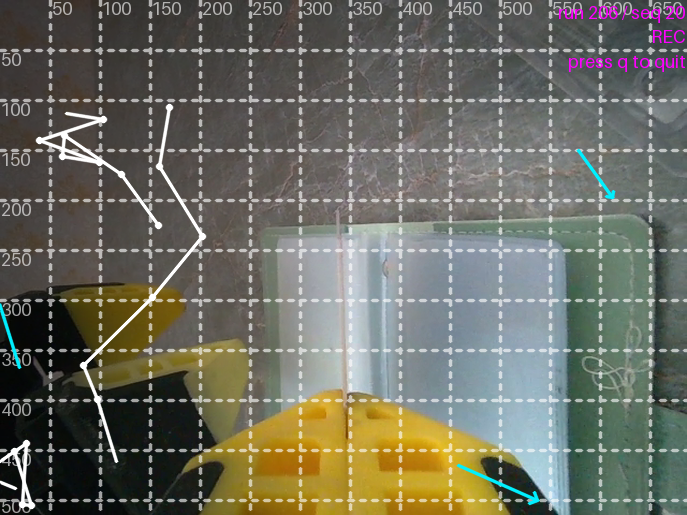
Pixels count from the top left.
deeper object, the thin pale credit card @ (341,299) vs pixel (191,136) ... pixel (191,136)
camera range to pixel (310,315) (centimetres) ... 18
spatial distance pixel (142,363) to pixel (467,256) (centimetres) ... 12
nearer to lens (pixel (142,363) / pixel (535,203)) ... pixel (535,203)
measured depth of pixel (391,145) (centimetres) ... 15
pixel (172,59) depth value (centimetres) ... 33
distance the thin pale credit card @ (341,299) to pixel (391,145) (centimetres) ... 6
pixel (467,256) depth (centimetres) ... 12
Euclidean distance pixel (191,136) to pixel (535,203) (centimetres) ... 26
